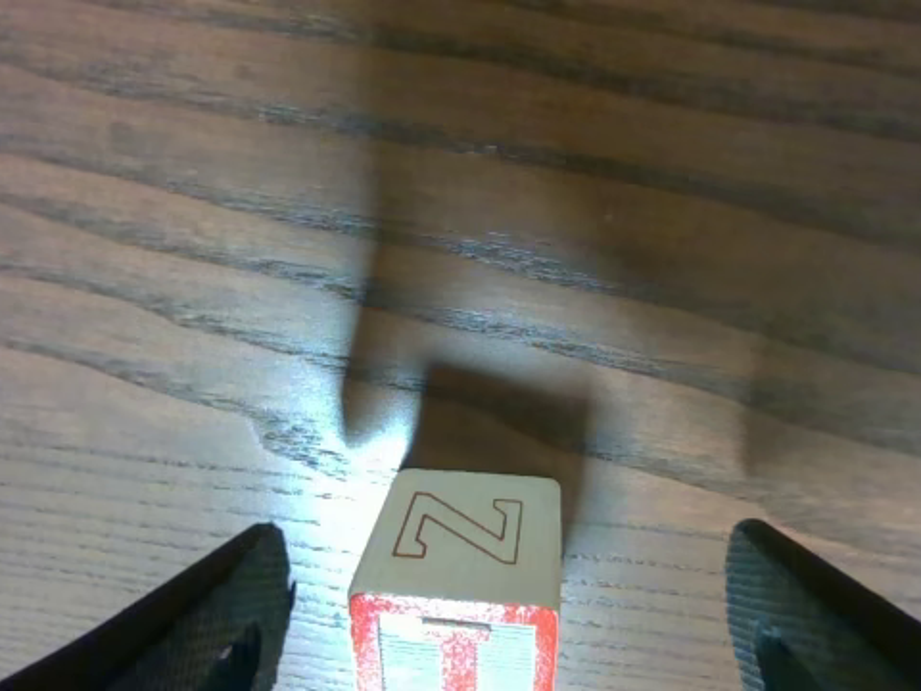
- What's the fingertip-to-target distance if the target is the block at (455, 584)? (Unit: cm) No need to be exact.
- 1cm
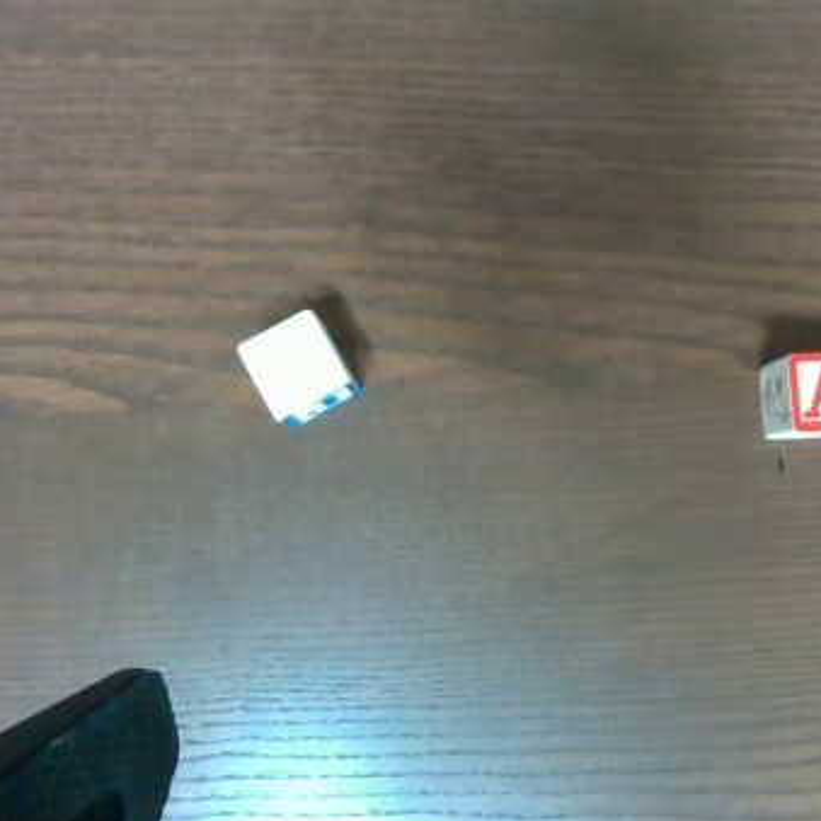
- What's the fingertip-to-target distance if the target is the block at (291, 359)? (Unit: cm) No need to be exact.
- 21cm
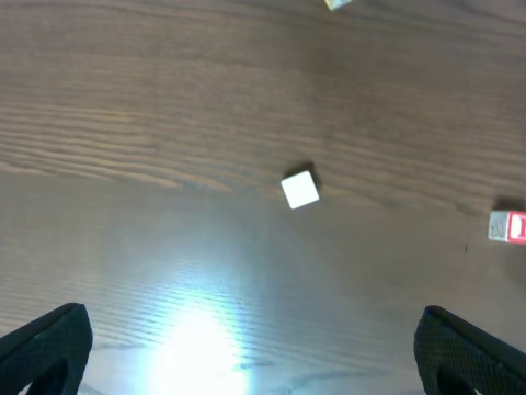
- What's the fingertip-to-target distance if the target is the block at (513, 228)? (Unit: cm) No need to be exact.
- 37cm
